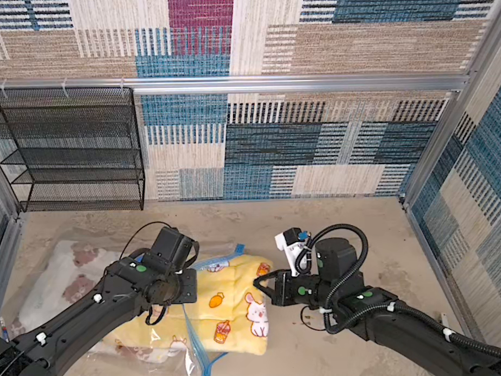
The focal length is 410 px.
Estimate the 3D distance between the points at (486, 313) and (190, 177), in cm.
81.1
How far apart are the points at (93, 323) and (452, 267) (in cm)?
96.8
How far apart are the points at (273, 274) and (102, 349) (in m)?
0.413
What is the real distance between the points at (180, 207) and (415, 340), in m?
0.807
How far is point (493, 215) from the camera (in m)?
0.917
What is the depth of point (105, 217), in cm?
120.2
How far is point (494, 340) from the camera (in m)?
0.925
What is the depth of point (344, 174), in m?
1.204
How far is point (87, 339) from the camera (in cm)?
63.2
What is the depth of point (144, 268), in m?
0.631
